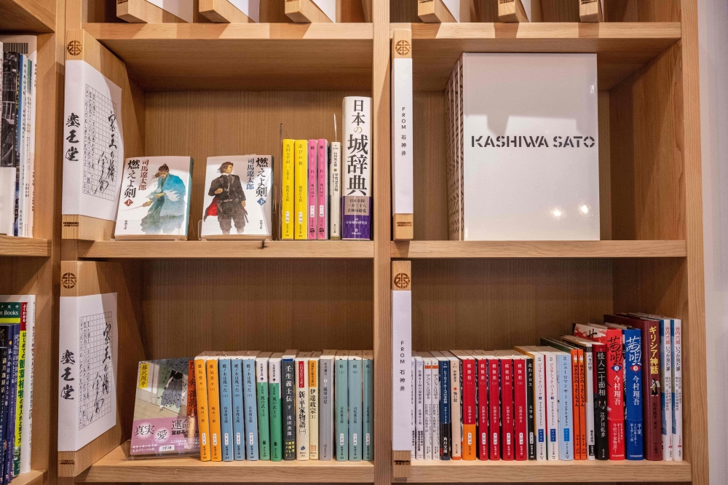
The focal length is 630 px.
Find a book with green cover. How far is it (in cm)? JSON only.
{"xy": [263, 405], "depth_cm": 88.3}
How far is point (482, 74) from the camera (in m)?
0.904
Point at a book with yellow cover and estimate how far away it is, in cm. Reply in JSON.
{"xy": [214, 406], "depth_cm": 88.1}
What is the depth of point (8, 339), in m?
0.822
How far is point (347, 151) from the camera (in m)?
0.872
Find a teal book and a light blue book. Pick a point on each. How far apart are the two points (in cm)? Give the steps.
Teal book: at (342, 405), depth ~ 87.8 cm
Light blue book: at (354, 405), depth ~ 87.8 cm
Gap in the image plane ~ 1.7 cm
Depth gap = 87.8 - 87.8 = 0.0 cm
Total distance = sqrt(gap in the image plane**2 + depth gap**2) = sqrt(1.7**2 + 0.0**2) = 1.7 cm
